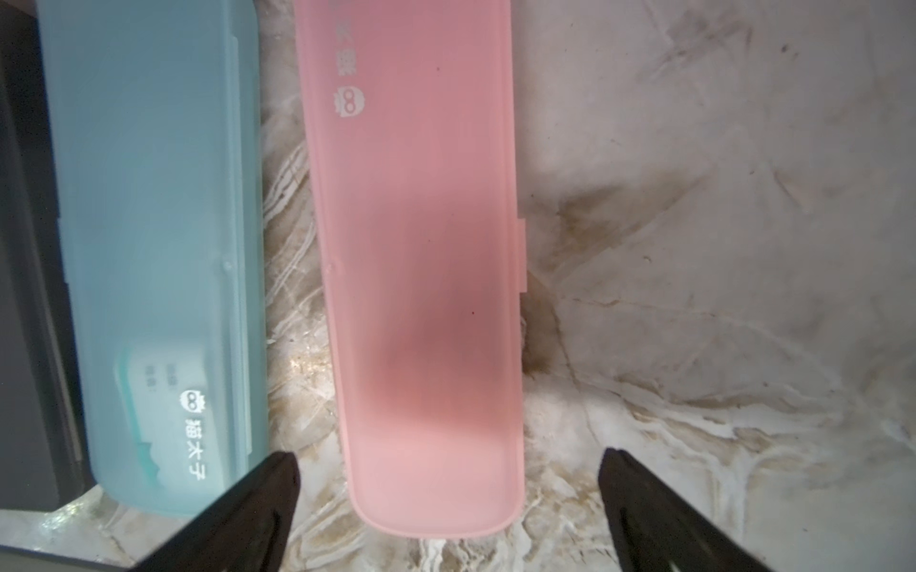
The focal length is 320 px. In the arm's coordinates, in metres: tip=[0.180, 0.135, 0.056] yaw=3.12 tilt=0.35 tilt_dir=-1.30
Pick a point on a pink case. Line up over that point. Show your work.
Pink case: at (420, 296)
Going straight down, the gripper lands at: (461, 416)
Gap right in the image: about -0.015 m
Gap up in the image: about 0.044 m
Image right, in the arm's axes = (cos(yaw), sin(yaw)) = (cos(3.12), sin(3.12)) = (-1.000, 0.022)
Image up, in the arm's axes = (-sin(yaw), cos(yaw)) = (-0.022, -1.000)
Move = gap right * image right + gap up * image up = -0.015 * (-1.000, 0.022) + 0.044 * (-0.022, -1.000) = (0.014, -0.044) m
Goal = tip + move = (0.180, 0.135) + (0.014, -0.044) = (0.194, 0.091) m
Distance to move = sqrt(0.014^2 + (-0.044)^2) = 0.046 m
Already lined up (within 0.02 m)? 0.046 >= 0.02, so no
